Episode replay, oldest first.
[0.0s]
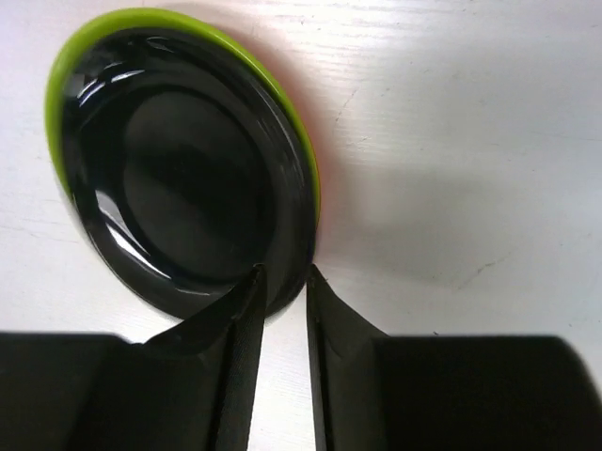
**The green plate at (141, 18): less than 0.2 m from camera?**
Yes.

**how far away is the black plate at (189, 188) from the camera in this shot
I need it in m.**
Roughly 0.191 m.

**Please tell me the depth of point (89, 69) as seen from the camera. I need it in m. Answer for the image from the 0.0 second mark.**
Roughly 0.174 m.

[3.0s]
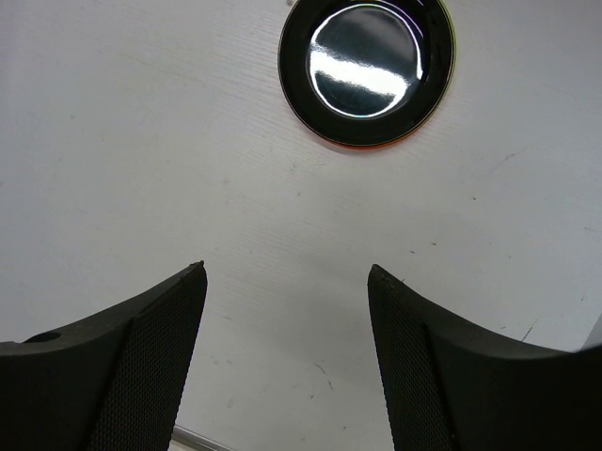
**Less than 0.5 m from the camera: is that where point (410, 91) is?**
Yes.

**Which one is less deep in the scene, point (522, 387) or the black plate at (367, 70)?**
Point (522, 387).

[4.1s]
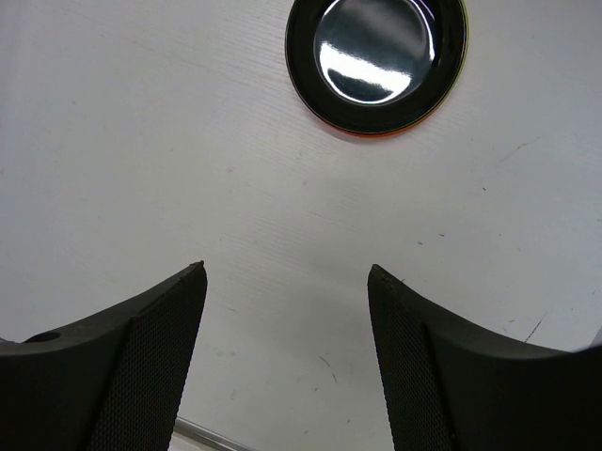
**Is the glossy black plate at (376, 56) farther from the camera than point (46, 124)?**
No.

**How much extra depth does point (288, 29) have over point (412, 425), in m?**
Roughly 0.231 m.

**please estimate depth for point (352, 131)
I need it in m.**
Roughly 0.333 m.

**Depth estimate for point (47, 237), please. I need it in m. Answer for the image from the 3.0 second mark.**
Roughly 0.419 m.

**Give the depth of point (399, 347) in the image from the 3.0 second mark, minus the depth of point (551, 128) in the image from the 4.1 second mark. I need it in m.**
-0.225 m.

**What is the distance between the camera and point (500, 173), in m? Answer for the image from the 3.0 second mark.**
Roughly 0.343 m.

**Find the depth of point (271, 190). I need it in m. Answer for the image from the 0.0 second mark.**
Roughly 0.177 m.

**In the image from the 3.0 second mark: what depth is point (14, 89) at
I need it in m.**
Roughly 0.393 m.

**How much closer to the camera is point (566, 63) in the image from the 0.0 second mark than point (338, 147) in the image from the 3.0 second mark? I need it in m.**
0.223 m.

